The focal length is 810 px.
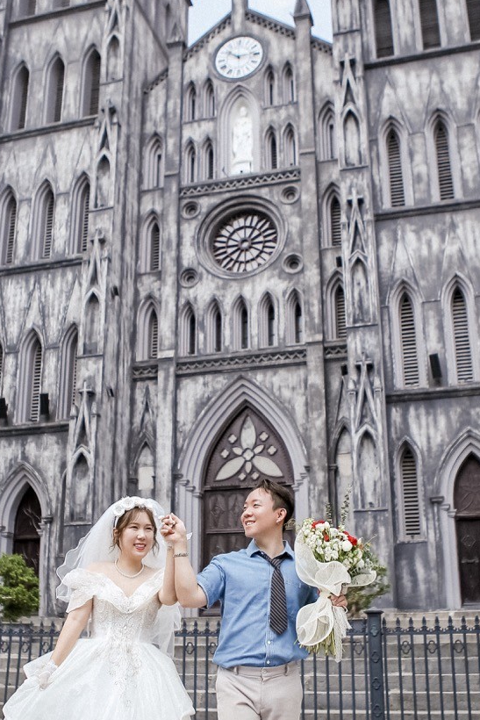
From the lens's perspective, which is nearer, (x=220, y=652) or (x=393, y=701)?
(x=220, y=652)

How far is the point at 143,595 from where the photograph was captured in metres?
3.90

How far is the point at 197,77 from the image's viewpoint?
72.3 ft

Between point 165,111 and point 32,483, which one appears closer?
point 32,483

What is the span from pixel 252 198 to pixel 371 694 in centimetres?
1411

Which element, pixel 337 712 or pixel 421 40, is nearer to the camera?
pixel 337 712

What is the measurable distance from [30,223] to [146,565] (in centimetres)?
1831

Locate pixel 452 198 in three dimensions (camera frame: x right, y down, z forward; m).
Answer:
(4.68, -3.55, 18.32)

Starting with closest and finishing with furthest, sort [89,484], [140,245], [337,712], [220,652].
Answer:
1. [220,652]
2. [337,712]
3. [89,484]
4. [140,245]

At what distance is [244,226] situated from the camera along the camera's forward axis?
20286 mm

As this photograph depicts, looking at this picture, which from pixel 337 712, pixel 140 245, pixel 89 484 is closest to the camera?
pixel 337 712

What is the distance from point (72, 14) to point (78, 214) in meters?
6.46

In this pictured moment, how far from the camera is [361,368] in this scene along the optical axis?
16.7 meters

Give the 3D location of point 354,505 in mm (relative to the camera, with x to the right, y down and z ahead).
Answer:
(2256, 2855, 15848)

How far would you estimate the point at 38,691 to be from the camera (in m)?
3.62

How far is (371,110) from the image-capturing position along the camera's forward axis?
1953cm

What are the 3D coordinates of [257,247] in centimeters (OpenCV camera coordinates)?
(42, -271, 1991)

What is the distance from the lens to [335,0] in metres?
20.3

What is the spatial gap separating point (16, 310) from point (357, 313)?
339 inches

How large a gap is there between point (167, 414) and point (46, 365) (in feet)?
10.7

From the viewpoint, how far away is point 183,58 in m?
22.2

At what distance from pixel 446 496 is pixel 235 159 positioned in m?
10.1

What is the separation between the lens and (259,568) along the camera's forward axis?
3.90 m
